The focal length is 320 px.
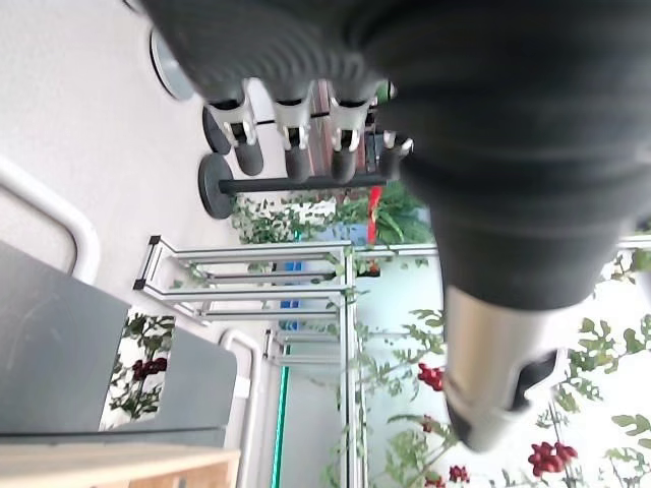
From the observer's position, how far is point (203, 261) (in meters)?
1.296

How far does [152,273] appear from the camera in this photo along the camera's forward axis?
3.552ft

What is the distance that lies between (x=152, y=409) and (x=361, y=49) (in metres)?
0.460

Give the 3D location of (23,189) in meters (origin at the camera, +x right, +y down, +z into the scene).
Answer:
(-0.658, -0.156, 0.673)

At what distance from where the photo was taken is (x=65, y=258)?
79.6 cm

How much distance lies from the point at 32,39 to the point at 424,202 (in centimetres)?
110.8

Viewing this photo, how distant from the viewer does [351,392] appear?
0.771 m

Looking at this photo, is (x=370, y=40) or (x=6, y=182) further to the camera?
(x=6, y=182)

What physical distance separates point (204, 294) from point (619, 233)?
1.125 metres

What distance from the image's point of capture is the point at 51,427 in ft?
0.865

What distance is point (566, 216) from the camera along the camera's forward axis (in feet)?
0.199

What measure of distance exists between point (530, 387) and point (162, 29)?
0.138m

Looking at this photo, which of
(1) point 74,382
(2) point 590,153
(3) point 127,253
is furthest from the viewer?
(3) point 127,253

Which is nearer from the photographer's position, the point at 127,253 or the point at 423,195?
the point at 423,195

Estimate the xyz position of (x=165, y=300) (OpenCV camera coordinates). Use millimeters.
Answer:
(-575, 131, 1095)

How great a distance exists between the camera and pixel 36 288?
0.260 meters

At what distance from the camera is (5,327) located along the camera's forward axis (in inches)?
9.24

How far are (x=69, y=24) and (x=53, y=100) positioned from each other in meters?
0.238

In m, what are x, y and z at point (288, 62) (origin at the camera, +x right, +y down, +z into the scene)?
(-0.012, -0.055, 0.087)

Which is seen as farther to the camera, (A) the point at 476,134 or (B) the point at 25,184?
(B) the point at 25,184

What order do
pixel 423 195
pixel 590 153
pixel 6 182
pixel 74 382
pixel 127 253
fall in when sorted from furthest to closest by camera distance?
1. pixel 127 253
2. pixel 6 182
3. pixel 74 382
4. pixel 423 195
5. pixel 590 153

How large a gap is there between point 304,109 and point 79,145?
101.4 centimetres

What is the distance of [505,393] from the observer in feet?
0.304
